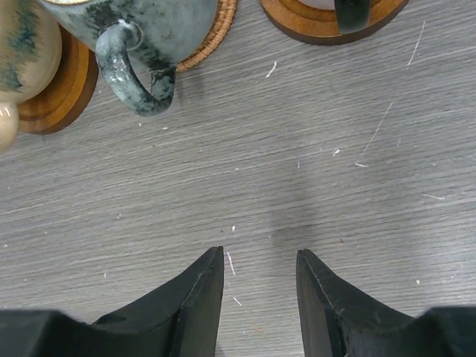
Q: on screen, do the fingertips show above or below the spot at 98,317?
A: The fingertips appear above the spot at 98,317 in the image.
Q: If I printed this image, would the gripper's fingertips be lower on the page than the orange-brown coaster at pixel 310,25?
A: Yes.
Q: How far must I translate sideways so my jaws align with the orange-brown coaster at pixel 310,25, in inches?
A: The lateral shift required before the jaws line up with the orange-brown coaster at pixel 310,25 is 1.2 in to the right.
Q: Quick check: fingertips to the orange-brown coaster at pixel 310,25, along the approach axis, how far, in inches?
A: Depth-wise, along the approach, the orange-brown coaster at pixel 310,25 lies in front of the fingers by 5.8 in.
